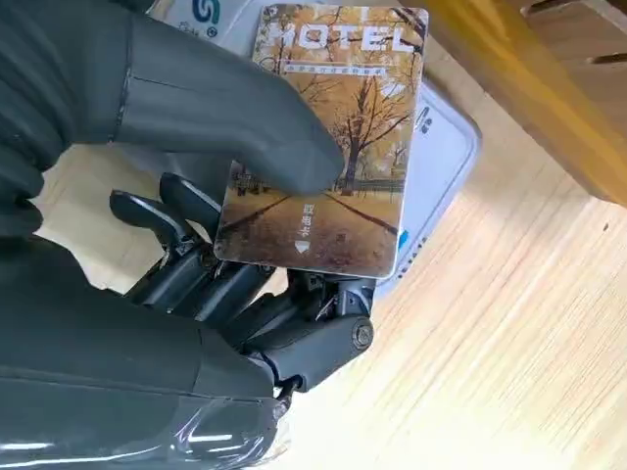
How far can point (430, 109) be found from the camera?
0.17m

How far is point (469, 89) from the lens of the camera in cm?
19.4

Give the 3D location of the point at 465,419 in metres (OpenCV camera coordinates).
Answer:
(0.087, 0.105, 0.236)

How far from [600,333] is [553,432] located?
70 mm

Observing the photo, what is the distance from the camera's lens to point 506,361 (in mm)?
232

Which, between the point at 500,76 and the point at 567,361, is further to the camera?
the point at 567,361

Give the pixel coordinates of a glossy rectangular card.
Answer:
(373, 143)

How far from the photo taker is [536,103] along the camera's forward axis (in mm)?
180

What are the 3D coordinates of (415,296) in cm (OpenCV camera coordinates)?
(5.1, 3.1, 21.0)

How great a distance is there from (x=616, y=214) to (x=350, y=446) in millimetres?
196

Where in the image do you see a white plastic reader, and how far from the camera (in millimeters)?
(439, 158), 178 millimeters

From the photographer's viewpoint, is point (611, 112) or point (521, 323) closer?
point (611, 112)

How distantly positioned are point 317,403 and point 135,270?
107 millimetres

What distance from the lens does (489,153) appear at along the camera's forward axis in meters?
0.20

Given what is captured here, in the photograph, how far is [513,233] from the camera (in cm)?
21.6

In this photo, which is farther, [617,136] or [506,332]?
[506,332]

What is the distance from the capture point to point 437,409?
0.750 ft

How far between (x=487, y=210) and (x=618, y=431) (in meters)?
0.20

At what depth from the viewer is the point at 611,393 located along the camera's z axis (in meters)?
0.26
